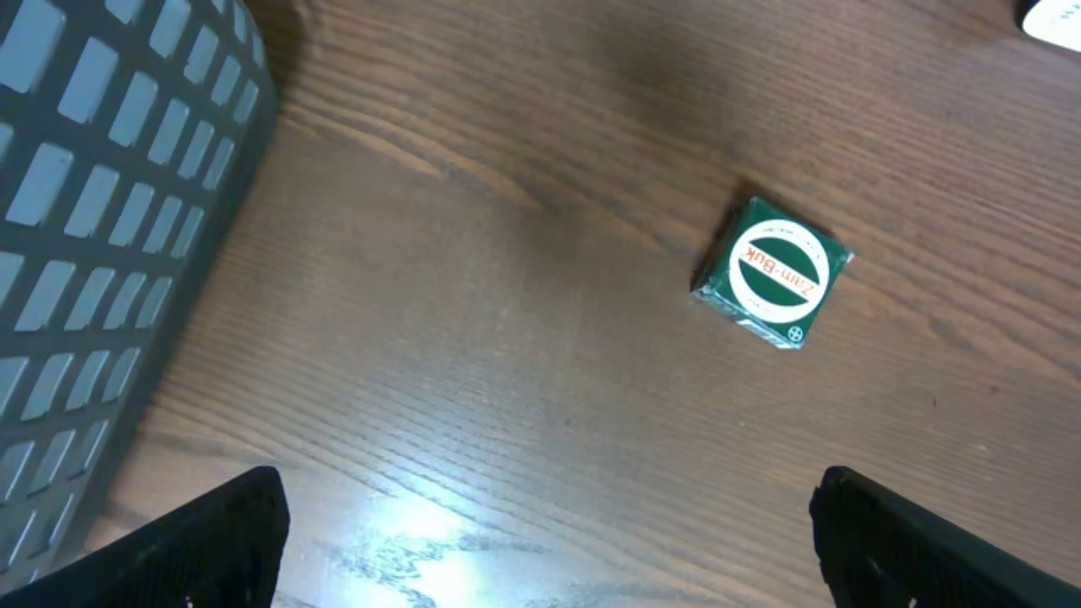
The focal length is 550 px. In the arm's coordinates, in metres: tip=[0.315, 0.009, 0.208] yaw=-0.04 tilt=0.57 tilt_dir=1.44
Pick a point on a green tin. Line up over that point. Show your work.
Green tin: pixel (767, 281)
Where the gripper would land: (518, 406)
Error right in the picture ≈ 0.132 m
Error up in the picture ≈ 0.070 m
Picture right, in the arm's axes = (cos(yaw), sin(yaw)) = (cos(-0.04), sin(-0.04)) = (0.999, -0.040)
Picture up, in the arm's axes = (-sin(yaw), cos(yaw)) = (0.040, 0.999)
Move = error right × picture right + error up × picture up = 0.132 × (0.999, -0.040) + 0.070 × (0.040, 0.999) = (0.135, 0.065) m
Target = tip + move = (0.315, 0.009) + (0.135, 0.065) = (0.450, 0.074) m
Distance to move = √(0.135² + 0.065²) = 0.150 m
Lined up to begin with (within 0.02 m)? 0.150 ≥ 0.02, so no
